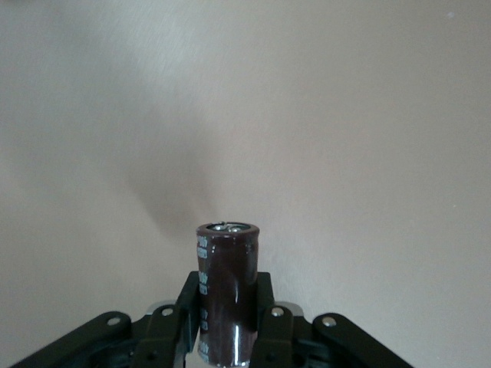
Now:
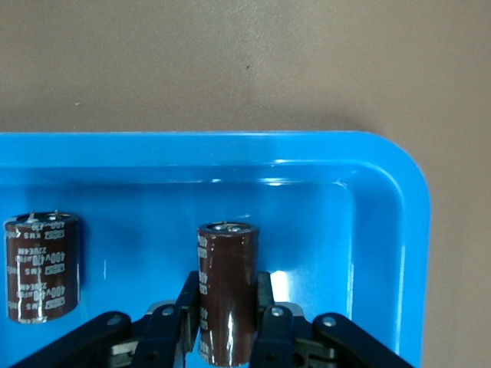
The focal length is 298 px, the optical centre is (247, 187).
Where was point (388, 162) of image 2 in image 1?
out of view
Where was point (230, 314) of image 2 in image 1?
moved
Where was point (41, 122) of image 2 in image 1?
out of view
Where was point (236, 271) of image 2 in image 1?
moved
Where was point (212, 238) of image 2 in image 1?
moved
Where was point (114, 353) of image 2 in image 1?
on the gripper
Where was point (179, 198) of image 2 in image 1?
out of view
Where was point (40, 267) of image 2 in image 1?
out of view
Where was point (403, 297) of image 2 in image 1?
out of view
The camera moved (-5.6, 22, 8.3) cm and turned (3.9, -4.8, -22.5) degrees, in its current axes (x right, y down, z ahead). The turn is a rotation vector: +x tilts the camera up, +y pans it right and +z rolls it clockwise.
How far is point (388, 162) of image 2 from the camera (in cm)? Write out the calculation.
Match in image 1: out of view, so can't triangulate
Estimated depth ≈ 12.7 cm
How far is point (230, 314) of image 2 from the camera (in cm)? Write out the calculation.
Match in image 1: it moved, so can't triangulate
Estimated depth ≈ 13.2 cm
